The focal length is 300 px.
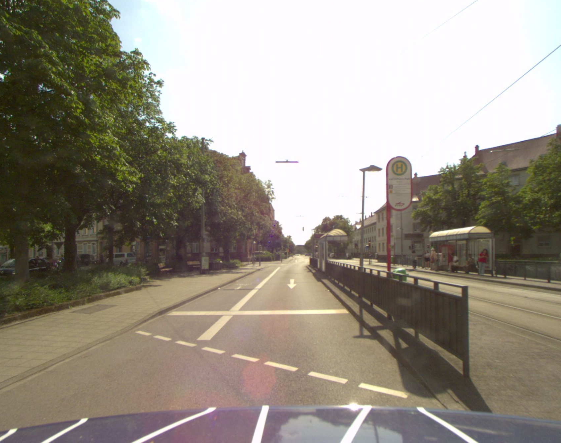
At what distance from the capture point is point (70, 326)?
6.66 meters

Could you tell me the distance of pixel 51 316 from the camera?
23.6 ft

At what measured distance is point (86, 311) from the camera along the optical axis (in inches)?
323

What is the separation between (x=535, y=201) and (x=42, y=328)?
3595cm

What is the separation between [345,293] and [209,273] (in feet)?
43.7

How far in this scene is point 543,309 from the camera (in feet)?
28.7

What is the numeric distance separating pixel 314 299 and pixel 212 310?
359 centimetres

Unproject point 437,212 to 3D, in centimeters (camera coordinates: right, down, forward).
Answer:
(2264, -114, 4565)

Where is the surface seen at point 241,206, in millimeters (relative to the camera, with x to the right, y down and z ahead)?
(-4445, -1560, 33280)

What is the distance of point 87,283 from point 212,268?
16882 millimetres

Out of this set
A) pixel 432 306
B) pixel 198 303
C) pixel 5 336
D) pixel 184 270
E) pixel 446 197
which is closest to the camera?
pixel 5 336

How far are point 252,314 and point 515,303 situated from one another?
27.5ft

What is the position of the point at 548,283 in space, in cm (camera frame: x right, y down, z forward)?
(1217, 285, 1415)

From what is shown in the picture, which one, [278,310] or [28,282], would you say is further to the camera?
[28,282]

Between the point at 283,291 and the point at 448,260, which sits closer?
the point at 283,291

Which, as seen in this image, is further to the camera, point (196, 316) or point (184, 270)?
point (184, 270)

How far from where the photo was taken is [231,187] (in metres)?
26.3

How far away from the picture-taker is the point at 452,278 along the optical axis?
1858cm

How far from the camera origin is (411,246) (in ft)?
174

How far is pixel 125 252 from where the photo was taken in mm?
47005

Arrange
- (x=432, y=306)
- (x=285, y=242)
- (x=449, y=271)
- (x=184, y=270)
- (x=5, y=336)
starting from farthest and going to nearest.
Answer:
(x=285, y=242) > (x=184, y=270) > (x=449, y=271) > (x=432, y=306) > (x=5, y=336)

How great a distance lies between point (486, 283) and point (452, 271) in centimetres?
658

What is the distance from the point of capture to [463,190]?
44.6 meters
